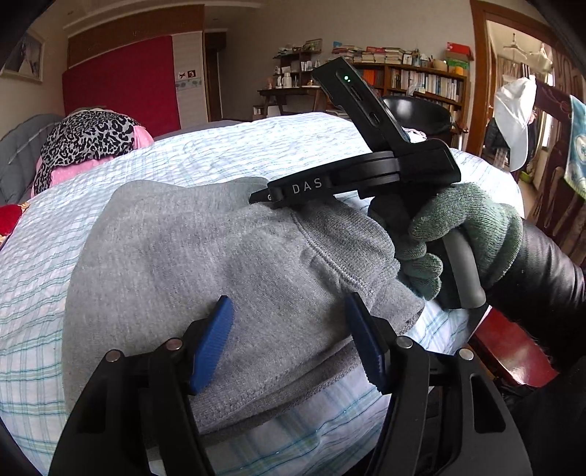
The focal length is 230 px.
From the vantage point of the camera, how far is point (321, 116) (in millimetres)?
820

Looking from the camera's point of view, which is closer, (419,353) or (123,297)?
(419,353)

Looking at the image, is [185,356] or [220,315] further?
[220,315]

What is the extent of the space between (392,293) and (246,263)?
95 mm

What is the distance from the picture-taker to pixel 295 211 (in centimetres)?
17.3

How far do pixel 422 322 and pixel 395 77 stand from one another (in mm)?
2398

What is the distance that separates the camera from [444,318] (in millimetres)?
147

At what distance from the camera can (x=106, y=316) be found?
9.4 cm

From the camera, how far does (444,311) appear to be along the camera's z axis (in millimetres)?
150

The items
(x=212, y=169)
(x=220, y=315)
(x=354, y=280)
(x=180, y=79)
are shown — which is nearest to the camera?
(x=220, y=315)

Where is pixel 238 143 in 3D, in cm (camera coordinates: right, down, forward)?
(-14.6, -27.5, 58.2)

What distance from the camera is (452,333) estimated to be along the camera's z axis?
0.458 feet

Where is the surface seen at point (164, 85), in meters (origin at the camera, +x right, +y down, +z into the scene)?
(-1.853, -2.297, 2.347)

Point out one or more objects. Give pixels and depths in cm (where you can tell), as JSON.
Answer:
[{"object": "doorway", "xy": [497, 61]}, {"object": "grey pants", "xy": [219, 256], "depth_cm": 14.0}]

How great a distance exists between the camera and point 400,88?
1617mm

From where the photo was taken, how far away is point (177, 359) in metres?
0.064

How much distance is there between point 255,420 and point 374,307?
95mm

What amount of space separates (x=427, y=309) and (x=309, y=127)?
27.88 inches
